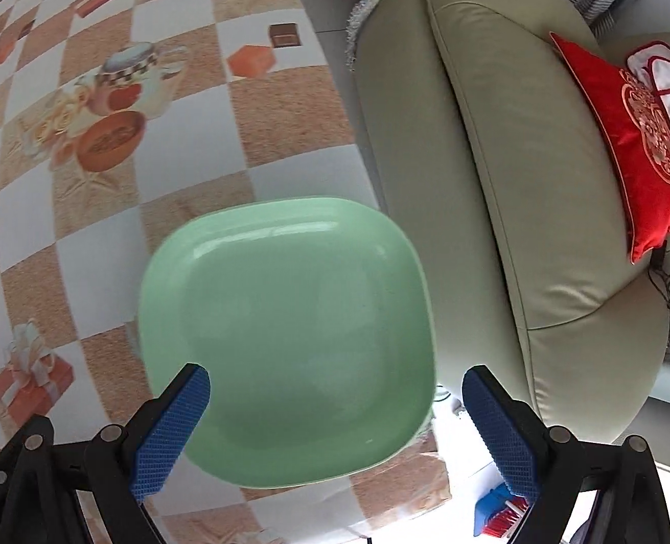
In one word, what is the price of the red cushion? Unknown
The point at x=155, y=452 and the point at x=105, y=157: how much farther off is the second one? (in centimeters) Return JSON. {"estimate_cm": 11.3}
how far is it the point at x=164, y=54 to the beige sofa at x=538, y=174
(in centimeters) Return JSON. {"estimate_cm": 34.5}
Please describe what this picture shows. A robotic gripper is positioned above an empty light green plate on a table with a checkered covering, beside a sofa holding a red cushion.
Determine whether the point at x=172, y=103 or the beige sofa at x=538, y=174 is closer to the camera. Return JSON. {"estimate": "point at x=172, y=103"}
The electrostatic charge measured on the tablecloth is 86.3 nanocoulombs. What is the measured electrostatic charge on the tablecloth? 86.3 nanocoulombs
How far back from the lens is the point at x=322, y=104? (in centimeters) Return JSON. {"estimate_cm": 20.3}
